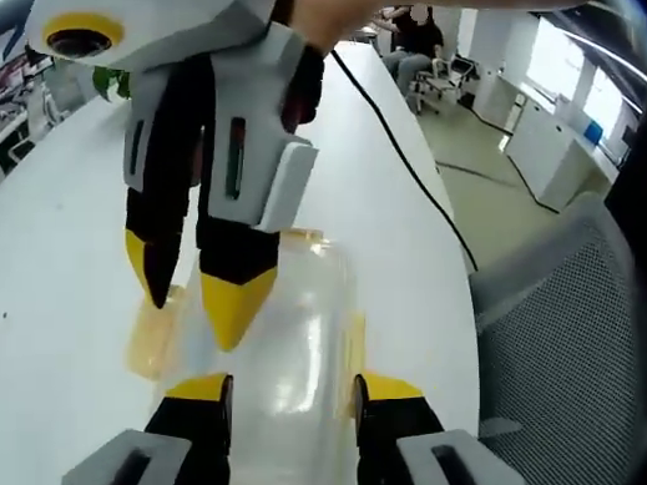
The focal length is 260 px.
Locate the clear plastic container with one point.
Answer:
(296, 362)

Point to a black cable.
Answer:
(407,163)

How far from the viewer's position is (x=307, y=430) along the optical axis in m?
0.165

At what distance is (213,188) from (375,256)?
0.713 feet

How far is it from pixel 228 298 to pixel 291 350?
130 mm

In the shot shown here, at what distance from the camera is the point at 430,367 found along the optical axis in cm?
20.5

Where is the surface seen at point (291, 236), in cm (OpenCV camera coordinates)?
(-3.5, -0.7, 28.4)

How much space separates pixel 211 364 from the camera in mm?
189

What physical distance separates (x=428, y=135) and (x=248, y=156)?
8.313 feet

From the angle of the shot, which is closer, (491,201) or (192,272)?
(192,272)

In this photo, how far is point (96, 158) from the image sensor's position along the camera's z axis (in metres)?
0.369

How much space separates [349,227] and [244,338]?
16.5 centimetres

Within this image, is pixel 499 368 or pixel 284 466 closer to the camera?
pixel 284 466

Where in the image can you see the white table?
(40,274)

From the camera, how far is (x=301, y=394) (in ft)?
0.604

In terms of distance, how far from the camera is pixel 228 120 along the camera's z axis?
0.250 ft

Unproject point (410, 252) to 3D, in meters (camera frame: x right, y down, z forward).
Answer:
(0.098, 0.011, 0.285)

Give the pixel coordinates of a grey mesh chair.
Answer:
(576, 324)

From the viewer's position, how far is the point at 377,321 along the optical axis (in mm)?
232

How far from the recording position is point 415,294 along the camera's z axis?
0.827 ft

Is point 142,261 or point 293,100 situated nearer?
point 293,100
